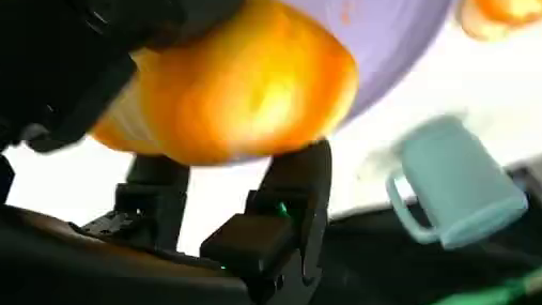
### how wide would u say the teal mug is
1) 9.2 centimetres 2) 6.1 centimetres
1

